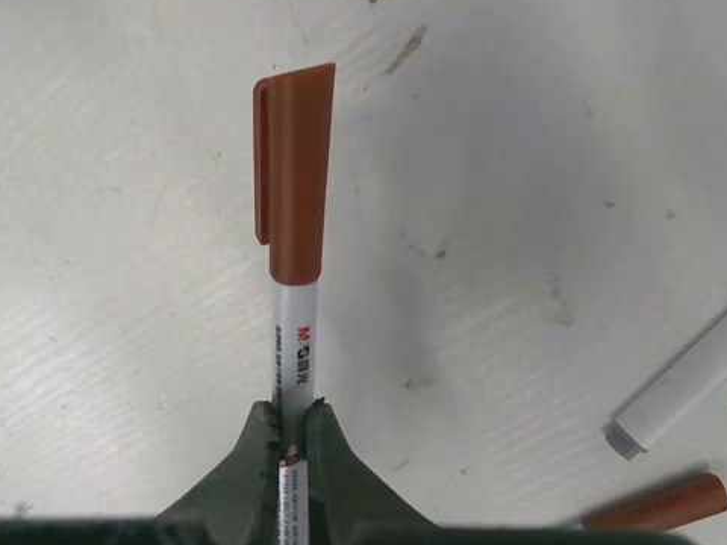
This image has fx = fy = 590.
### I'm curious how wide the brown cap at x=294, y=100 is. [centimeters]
roughly 1.4 cm

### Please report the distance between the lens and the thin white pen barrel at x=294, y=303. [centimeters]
12.3 cm, roughly.

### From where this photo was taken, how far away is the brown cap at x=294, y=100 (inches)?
Around 4.0 in.

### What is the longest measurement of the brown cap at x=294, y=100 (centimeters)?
4.0 cm or so.

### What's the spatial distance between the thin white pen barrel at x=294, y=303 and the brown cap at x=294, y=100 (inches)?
About 1.6 in apart.

